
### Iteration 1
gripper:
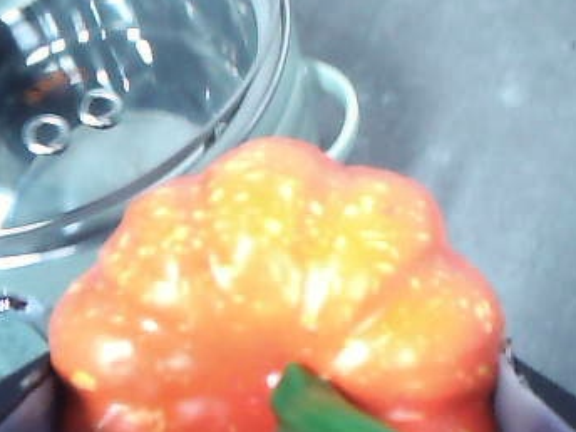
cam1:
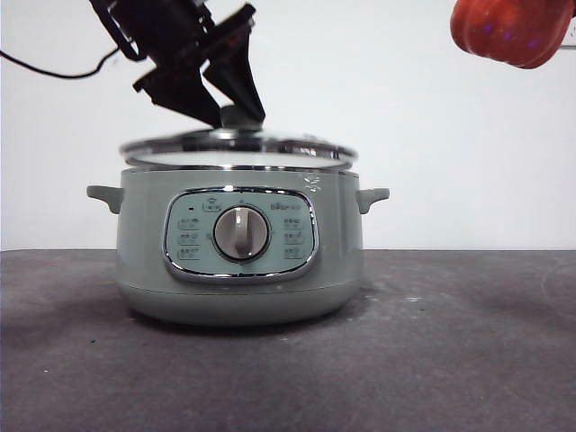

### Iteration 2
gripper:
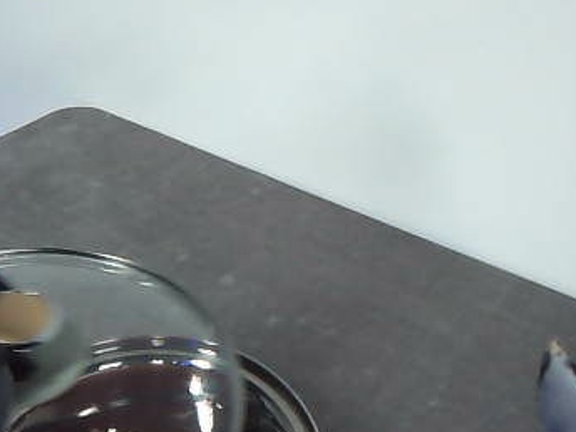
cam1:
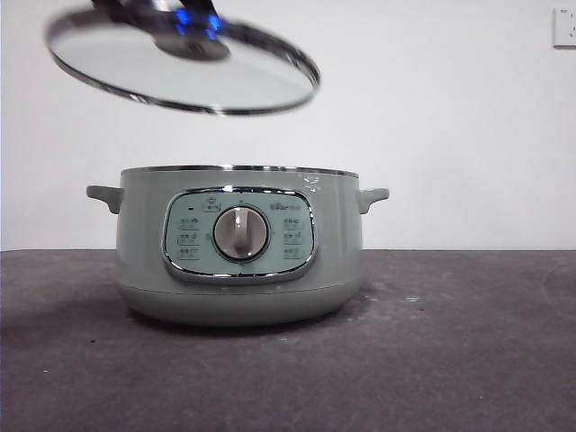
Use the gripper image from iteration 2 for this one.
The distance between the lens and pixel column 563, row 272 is 834 millimetres.
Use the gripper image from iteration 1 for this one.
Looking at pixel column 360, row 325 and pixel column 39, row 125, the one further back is pixel column 39, row 125.
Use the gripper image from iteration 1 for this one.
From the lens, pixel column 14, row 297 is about 305 millimetres away.
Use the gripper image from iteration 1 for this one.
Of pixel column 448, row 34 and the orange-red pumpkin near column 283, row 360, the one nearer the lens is the orange-red pumpkin near column 283, row 360.
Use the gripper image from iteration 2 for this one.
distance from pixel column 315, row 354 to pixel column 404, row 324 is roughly 106 millimetres
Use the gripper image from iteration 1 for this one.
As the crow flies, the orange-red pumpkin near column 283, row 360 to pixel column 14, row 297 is 227 millimetres.
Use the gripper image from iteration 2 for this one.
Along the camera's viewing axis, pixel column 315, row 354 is 743 millimetres out.
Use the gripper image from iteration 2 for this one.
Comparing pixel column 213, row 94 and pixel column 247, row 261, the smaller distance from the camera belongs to pixel column 247, row 261.
